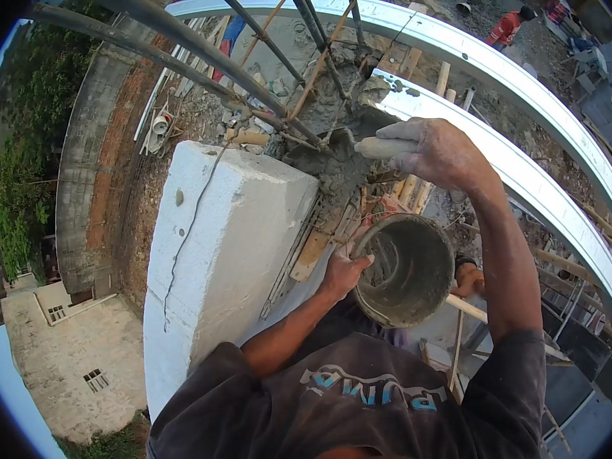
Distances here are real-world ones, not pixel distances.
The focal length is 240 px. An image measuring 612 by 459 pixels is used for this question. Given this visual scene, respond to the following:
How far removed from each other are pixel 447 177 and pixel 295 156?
0.989 ft

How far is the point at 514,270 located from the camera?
0.607ft

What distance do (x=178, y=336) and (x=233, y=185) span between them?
213 millimetres

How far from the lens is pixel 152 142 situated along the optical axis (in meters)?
3.899

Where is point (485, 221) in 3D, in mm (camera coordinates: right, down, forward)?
(204, -8, 210)

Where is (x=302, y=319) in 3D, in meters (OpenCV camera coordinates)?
(-0.007, 0.166, 0.413)

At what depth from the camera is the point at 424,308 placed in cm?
52.1

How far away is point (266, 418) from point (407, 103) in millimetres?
449

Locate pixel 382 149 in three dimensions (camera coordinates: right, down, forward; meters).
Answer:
(0.103, -0.108, 0.295)

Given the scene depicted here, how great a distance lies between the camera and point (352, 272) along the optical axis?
0.420m

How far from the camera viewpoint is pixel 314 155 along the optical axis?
43.3 centimetres

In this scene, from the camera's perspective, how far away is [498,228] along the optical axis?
193 mm

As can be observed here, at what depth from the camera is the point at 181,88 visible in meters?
3.937

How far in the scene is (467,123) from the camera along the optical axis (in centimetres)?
27.8

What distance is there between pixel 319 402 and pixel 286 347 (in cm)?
18.4

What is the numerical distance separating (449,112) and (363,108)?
143 millimetres

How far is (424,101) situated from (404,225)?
1.188ft

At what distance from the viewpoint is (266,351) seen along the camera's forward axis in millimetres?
362
